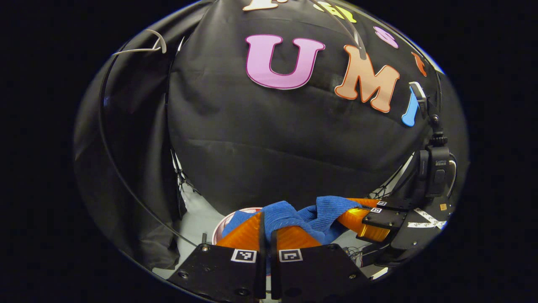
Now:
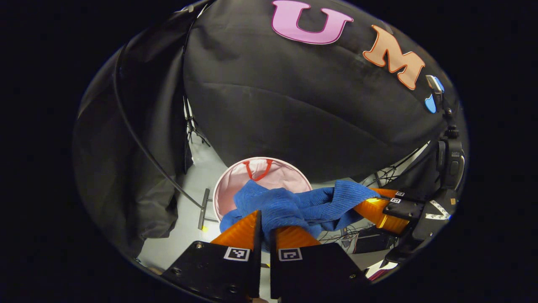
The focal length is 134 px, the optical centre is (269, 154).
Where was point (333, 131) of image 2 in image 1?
[316, 173]
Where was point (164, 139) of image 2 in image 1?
[158, 190]
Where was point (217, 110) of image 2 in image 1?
[204, 164]
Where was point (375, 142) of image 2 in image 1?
[359, 174]
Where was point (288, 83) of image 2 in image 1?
[267, 136]
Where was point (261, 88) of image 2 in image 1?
[243, 143]
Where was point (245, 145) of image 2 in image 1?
[234, 196]
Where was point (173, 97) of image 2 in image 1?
[161, 149]
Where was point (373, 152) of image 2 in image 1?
[359, 184]
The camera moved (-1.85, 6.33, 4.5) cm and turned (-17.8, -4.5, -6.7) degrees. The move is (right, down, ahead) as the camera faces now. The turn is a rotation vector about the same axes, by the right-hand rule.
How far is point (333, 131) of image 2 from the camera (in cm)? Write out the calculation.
In image 1: (316, 173)
Lens distortion: too large to triangulate
Depth by eye ≈ 55.0 cm
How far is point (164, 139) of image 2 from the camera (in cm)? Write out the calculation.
In image 1: (158, 190)
Lens distortion: too large to triangulate
Depth by eye ≈ 52.8 cm
